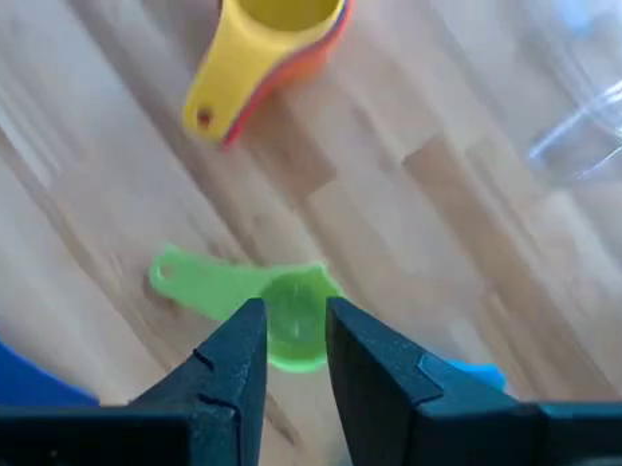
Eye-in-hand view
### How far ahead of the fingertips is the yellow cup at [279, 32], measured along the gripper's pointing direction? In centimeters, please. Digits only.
18.7

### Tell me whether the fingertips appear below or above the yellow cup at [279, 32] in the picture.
below

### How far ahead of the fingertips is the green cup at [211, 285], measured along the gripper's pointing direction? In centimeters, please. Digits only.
15.8

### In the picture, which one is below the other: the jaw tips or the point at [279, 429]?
the point at [279, 429]

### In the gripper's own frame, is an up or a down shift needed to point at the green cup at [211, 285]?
down

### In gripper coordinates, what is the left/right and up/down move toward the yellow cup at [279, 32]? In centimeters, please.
right: 0.1 and up: 8.1

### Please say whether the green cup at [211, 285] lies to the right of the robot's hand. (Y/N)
N

